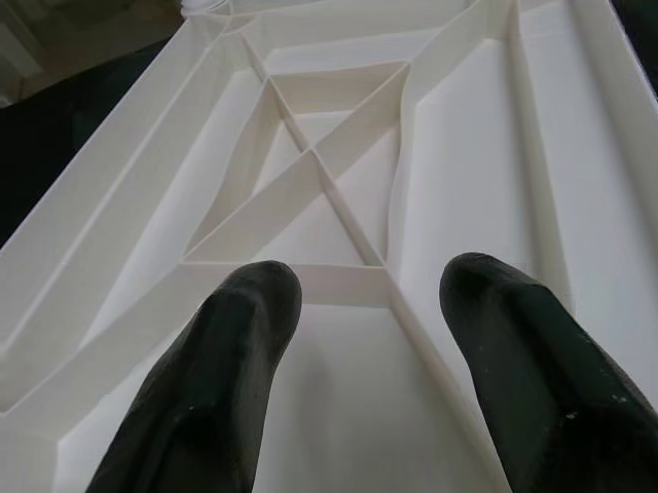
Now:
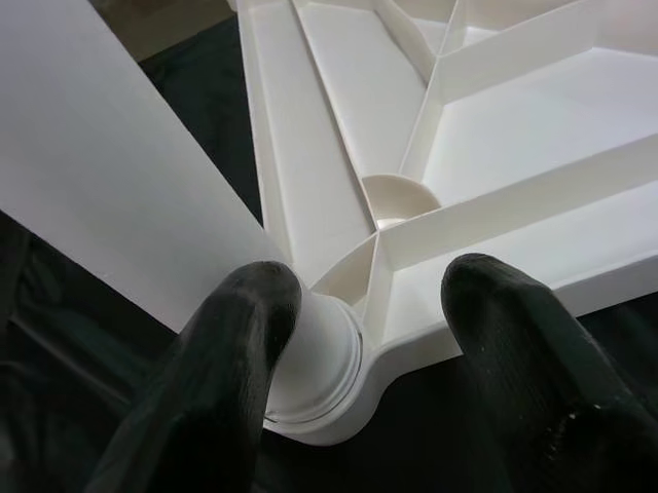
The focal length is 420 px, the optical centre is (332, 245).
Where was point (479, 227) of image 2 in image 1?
[349, 295]
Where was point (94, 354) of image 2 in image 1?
out of view
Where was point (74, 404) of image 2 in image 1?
out of view
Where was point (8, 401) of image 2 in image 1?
out of view
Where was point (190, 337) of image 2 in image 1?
on the gripper
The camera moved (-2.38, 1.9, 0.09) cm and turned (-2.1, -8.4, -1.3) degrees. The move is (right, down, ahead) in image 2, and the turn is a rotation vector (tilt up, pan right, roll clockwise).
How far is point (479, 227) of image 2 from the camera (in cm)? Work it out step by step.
Match in image 1: (349, 295)
Lens distortion: small
Without the rotation = (349, 295) rotated by (2.1, 8.4, 1.3) degrees = (410, 281)
Disparity in x = 410 - 479 = -69 px
Pixels from centre = 410 - 332 = 78 px
Depth = (focal length * move right - pixels from centre * move ahead) / disparity = (420 * (-2.38) - 78 * 0.09) / (-69) = (-999.6 - 7.02) / (-69) = -1006.62 / (-69) = 14.6 cm
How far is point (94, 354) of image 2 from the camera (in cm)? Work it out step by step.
Match in image 1: out of view, so can't triangulate
Depth: about 21.2 cm
